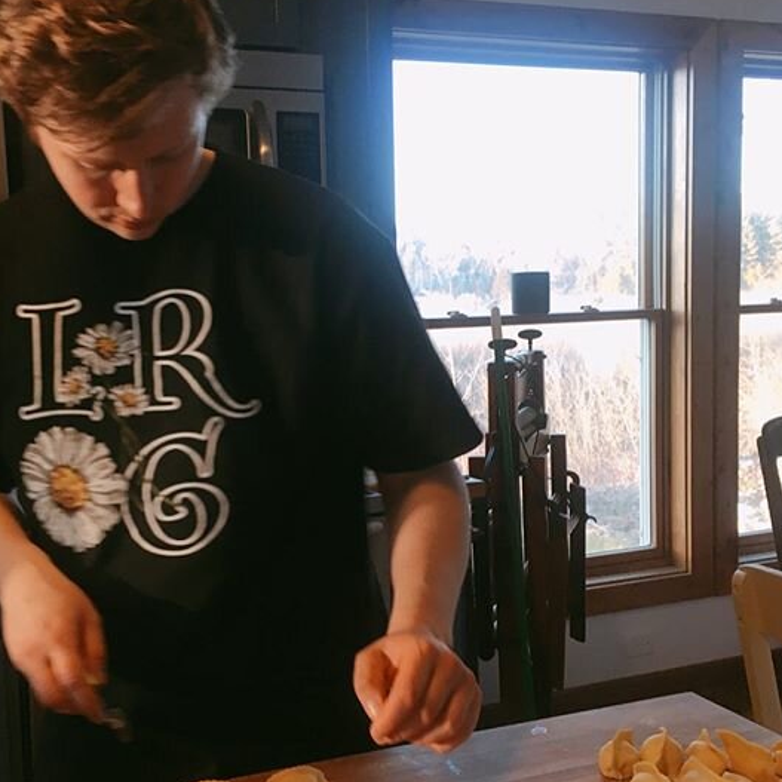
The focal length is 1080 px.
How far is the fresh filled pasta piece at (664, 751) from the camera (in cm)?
93.1
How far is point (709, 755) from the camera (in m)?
0.94
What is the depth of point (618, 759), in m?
0.93
